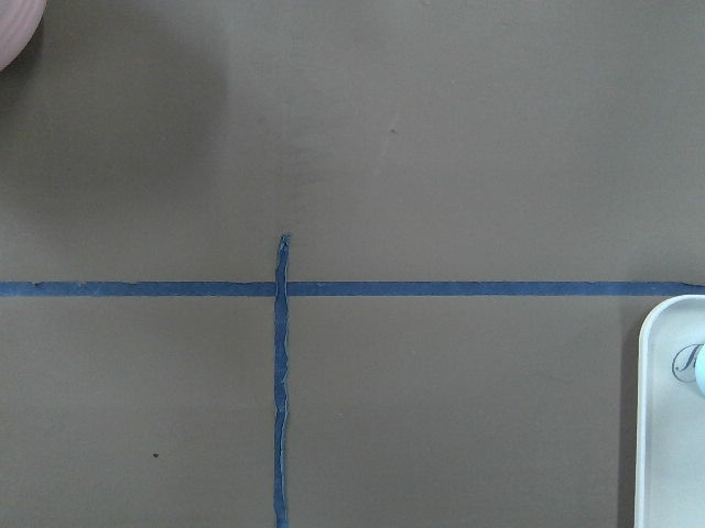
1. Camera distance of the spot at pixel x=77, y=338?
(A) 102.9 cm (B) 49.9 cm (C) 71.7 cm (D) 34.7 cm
(D) 34.7 cm
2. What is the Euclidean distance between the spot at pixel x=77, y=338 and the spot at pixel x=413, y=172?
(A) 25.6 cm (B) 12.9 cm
(A) 25.6 cm
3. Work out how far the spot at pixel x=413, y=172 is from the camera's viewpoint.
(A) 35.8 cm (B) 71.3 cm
(A) 35.8 cm
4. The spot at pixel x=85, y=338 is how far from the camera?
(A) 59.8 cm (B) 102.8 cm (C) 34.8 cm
(C) 34.8 cm
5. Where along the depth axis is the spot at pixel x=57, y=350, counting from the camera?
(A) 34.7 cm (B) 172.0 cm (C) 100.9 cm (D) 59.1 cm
(A) 34.7 cm
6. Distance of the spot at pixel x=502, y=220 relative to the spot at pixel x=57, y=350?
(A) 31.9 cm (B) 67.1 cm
(A) 31.9 cm
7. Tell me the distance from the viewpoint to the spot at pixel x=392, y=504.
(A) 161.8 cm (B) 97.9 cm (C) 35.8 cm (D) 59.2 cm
(C) 35.8 cm
